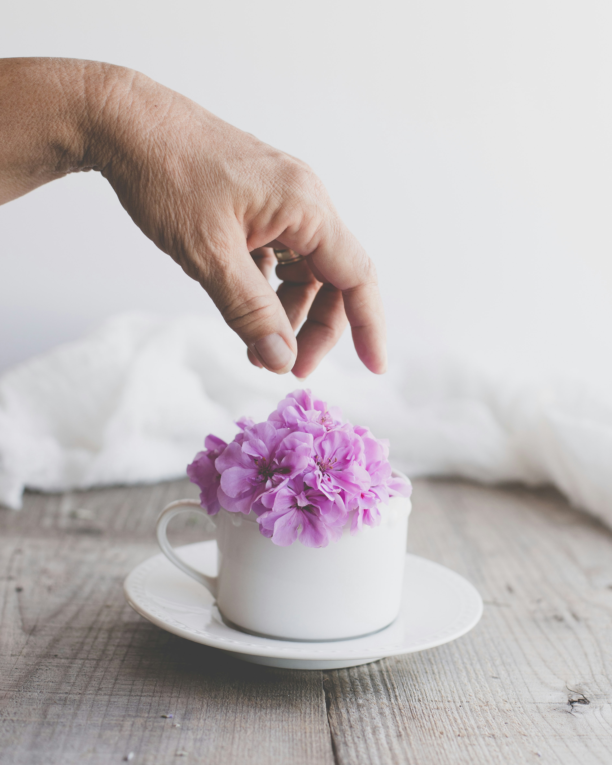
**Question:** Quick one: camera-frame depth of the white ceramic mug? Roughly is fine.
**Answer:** 0.41 m

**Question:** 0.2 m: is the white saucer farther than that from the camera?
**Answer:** yep

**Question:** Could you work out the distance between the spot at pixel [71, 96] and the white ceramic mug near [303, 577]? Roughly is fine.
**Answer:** 0.22 m

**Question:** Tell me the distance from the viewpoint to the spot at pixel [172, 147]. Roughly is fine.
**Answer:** 0.43 m

